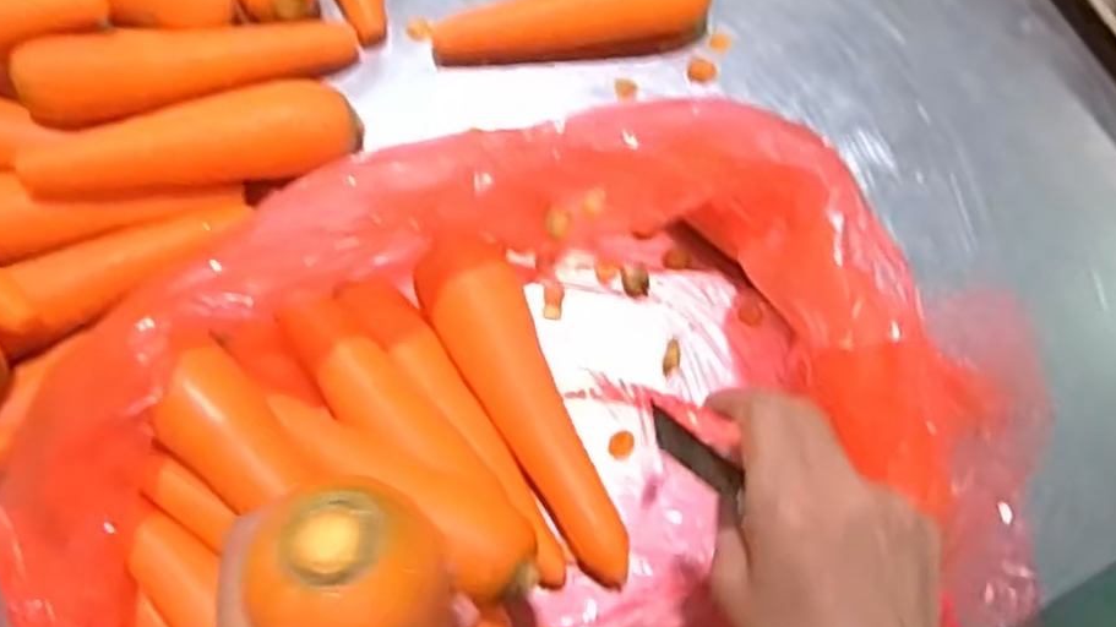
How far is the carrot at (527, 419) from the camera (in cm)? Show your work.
Endpoints: (437, 240), (627, 573)
True size: about 22.2 cm
Apparent size = sqrt((627 - 437)^2 + (573 - 240)^2) = 383 px
Focal length: about 930 px
Distance = focal length * true size / apparent size = 930 * 22.2 / 383 = 53.9 cm
